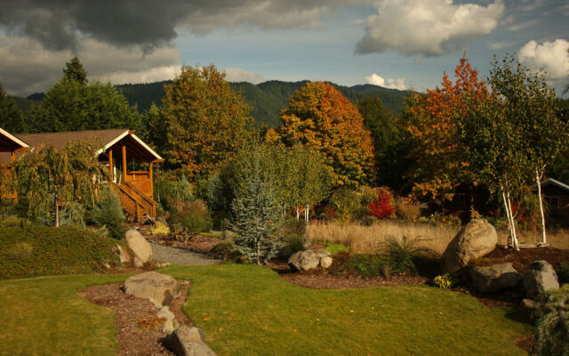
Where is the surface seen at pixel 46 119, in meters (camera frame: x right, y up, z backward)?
(-23.19, 5.68, -37.84)

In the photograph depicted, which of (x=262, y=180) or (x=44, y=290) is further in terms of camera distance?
(x=262, y=180)

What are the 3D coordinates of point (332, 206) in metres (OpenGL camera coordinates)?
(2.93, -1.69, -23.47)

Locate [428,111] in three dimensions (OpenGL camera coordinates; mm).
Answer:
(8724, 4000, -23438)

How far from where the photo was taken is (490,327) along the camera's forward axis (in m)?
7.57

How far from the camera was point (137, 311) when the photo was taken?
24.2 feet

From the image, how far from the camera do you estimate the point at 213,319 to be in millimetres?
7625

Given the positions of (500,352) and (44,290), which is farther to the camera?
(44,290)

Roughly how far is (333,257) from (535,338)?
8.53 metres

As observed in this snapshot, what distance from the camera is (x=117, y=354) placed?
18.6 ft

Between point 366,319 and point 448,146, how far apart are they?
15.0 m

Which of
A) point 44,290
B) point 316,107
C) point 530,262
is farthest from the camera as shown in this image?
point 316,107

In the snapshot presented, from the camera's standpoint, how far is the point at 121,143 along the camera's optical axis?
25109 mm

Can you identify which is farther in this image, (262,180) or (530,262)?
(262,180)

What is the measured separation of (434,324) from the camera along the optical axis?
7.75 meters

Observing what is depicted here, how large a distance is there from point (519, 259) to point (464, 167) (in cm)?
863

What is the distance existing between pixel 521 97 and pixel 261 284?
9694 mm

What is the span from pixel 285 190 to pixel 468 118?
838 cm

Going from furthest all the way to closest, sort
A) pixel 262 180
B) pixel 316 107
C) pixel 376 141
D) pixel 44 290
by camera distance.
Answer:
1. pixel 376 141
2. pixel 316 107
3. pixel 262 180
4. pixel 44 290

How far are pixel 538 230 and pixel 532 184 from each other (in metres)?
2.68

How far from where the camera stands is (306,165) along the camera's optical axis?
18594mm

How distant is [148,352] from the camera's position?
19.0 ft

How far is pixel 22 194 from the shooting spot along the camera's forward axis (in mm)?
15844
